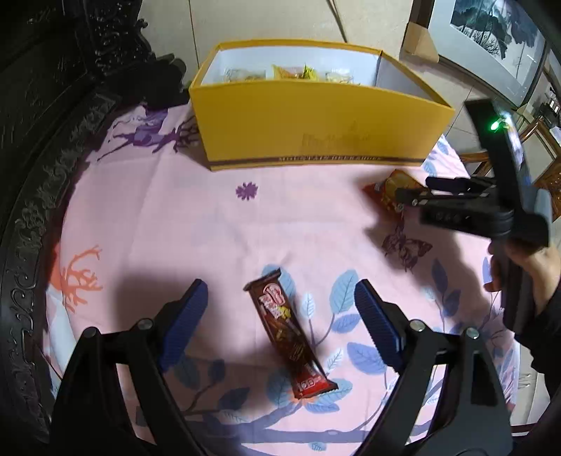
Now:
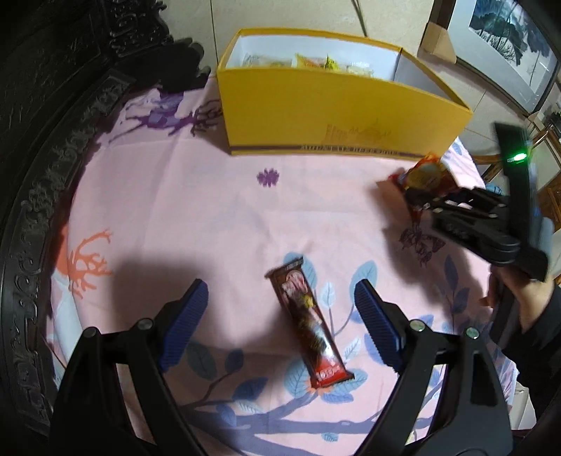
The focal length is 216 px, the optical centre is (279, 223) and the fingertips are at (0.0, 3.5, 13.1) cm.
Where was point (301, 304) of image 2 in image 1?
[278, 315]
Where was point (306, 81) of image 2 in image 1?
[281, 92]
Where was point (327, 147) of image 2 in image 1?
[305, 157]
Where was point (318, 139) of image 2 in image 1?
[295, 149]
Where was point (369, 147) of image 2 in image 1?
[348, 154]
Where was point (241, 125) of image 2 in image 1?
[218, 140]
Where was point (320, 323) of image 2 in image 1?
[298, 335]
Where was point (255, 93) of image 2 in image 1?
[229, 108]
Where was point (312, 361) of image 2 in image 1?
[292, 372]
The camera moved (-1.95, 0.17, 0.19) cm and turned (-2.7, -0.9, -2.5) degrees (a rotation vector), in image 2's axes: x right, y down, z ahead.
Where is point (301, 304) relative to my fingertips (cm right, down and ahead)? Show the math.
In image 1: (278, 315)
Lens distortion: small
Corrected for the turn = (278, 315) rotated by (2.7, 0.9, 2.5) degrees = (278, 303)
Parallax in x = 278 - 301 = -23 px
Pixels from centre = 278 - 279 = -1 px
Depth = (focal length · move right - pixels from centre · move ahead) / parallax = (216 · (-1.95) - (-1) · 0.19) / (-23) = (-421.2 - (-0.19)) / (-23) = -421.01 / (-23) = 18.3 cm
Right of the camera ≈ 1.9 cm
Down from the camera ≈ 7.2 cm
From the fingertips = (right, down, depth) - fingertips = (1.9, 7.2, 18.3) - (0.0, 3.5, 13.1) = (1.9, 3.7, 5.2) cm
Between the fingers? no
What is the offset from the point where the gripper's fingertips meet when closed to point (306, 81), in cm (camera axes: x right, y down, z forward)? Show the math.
In image 1: (281, 92)
Lens distortion: too large to triangulate
Depth by eye ≈ 17.2 cm
Right of the camera ≈ 2.5 cm
Down from the camera ≈ -13.5 cm
From the fingertips = (right, down, depth) - fingertips = (2.5, -13.5, 17.2) - (0.0, 3.5, 13.1) = (2.5, -17.0, 4.1) cm
Between the fingers? no
